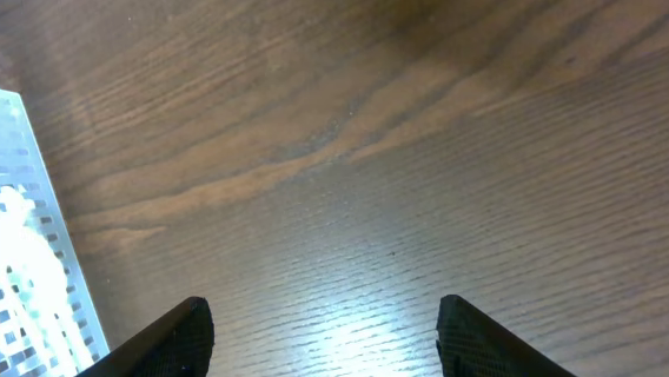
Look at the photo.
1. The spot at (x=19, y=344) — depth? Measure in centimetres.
22.8
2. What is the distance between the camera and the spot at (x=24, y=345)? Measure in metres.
0.230
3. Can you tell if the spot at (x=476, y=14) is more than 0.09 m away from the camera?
yes
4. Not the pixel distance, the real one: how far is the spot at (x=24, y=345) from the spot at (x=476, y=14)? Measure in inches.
13.2
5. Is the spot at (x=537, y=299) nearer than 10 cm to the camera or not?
no
